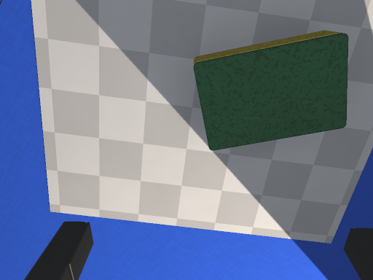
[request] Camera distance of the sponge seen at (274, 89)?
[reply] 19.4 centimetres
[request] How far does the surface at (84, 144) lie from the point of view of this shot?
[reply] 25.1 centimetres
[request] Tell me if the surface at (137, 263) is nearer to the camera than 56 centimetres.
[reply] yes
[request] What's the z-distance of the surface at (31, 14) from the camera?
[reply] 21.4 centimetres
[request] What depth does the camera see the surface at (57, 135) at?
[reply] 24.9 centimetres
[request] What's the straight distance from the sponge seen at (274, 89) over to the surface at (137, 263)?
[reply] 22.3 centimetres
